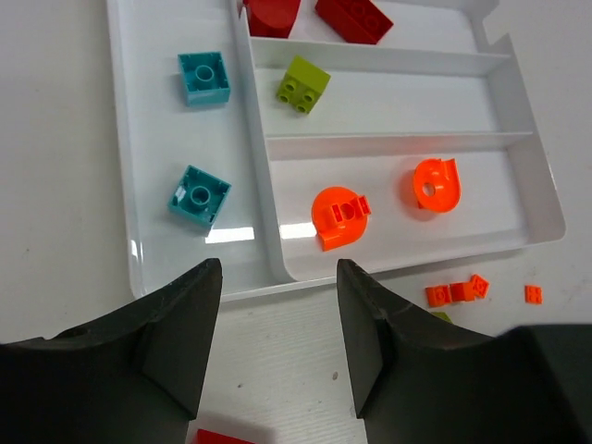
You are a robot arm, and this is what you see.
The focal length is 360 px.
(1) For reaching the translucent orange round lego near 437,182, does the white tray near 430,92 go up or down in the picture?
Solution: down
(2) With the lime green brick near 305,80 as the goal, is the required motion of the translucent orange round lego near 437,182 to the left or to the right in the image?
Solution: left
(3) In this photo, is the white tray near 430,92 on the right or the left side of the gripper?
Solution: right
